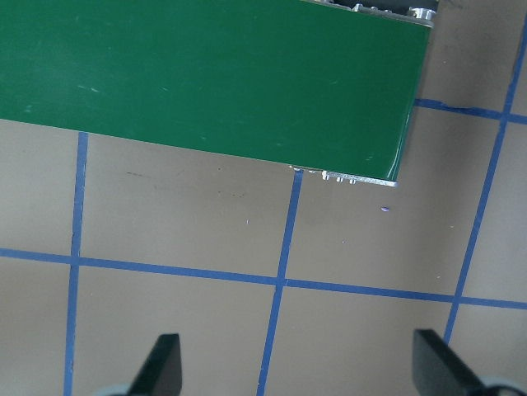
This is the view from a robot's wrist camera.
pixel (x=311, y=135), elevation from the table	7.1 cm
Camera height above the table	43.8 cm
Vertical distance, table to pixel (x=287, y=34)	6.8 cm
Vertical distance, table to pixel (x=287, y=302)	0.0 cm
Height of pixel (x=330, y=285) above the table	0.0 cm
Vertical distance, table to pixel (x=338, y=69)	7.0 cm
